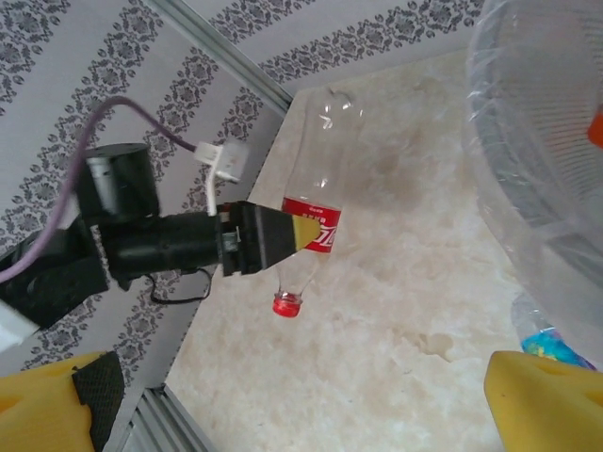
### How much lateral travel brings the tool tip in line with the blue-labelled bottle near [554, 345], in millimetres? Format: JSON Use signs: + is right.
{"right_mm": 186}

### Along the gripper's pointing direction, how far is the fingertip plane from the blue-labelled bottle near [554, 345], in millimetres? Format: JSON
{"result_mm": 137}

